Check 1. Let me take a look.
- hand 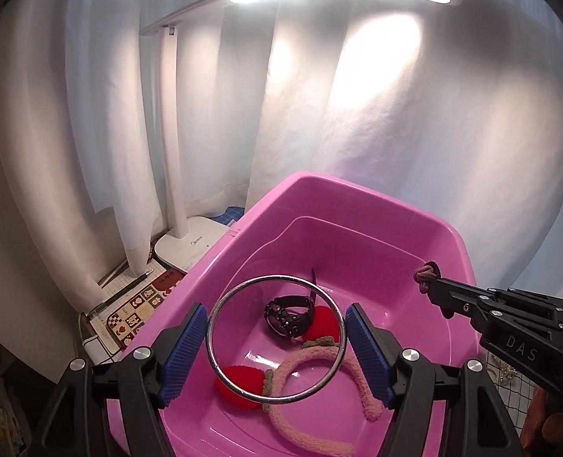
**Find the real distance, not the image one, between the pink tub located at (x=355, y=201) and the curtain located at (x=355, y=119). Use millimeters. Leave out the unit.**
111

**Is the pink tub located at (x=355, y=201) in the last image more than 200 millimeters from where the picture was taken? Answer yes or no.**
yes

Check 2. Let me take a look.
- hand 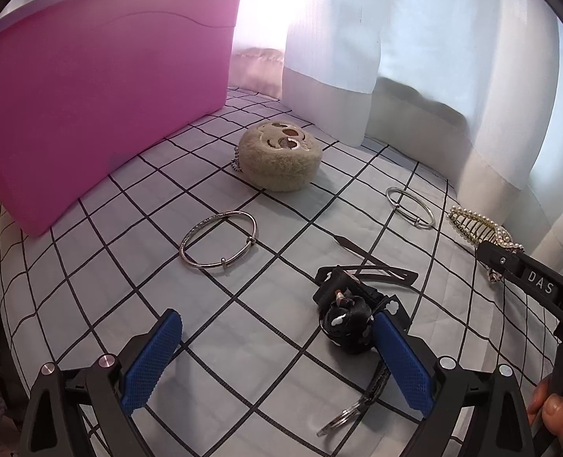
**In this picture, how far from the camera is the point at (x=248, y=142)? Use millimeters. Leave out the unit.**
171

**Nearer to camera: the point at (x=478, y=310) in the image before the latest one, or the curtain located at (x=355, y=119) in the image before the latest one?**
point at (x=478, y=310) in the image before the latest one

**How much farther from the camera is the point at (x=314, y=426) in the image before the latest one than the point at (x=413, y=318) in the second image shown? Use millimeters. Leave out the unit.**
93

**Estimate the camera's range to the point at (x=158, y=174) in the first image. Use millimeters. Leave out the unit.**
364

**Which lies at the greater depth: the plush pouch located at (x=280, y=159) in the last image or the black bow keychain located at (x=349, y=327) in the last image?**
plush pouch

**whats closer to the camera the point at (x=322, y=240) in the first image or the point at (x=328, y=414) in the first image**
point at (x=328, y=414) in the first image

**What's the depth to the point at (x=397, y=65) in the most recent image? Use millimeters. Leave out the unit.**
223

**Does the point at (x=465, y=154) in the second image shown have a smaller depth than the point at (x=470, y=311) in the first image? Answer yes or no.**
no

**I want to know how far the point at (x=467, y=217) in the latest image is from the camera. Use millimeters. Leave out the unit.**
167

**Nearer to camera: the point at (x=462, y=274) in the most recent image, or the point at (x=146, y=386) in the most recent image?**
point at (x=146, y=386) in the most recent image

